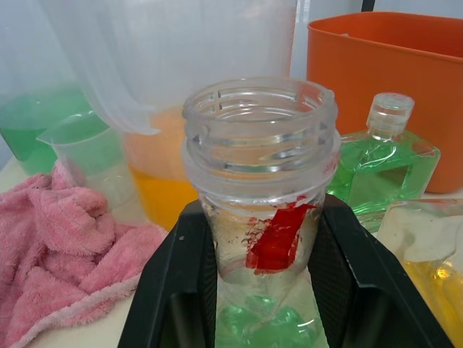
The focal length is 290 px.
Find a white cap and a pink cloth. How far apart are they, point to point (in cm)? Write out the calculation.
White cap: at (391, 109), depth ≈ 22.5 cm
Pink cloth: at (71, 261), depth ≈ 23.8 cm
Offset in the image plane ≈ 29.1 cm
Depth offset = 23.8 - 22.5 = 1.3 cm
Straight-line distance = √(offset in the image plane² + depth offset²) = √(29.1² + 1.3²) = 29.1 cm
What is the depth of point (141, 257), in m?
0.24
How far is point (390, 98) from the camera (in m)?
0.23
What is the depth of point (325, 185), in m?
0.07
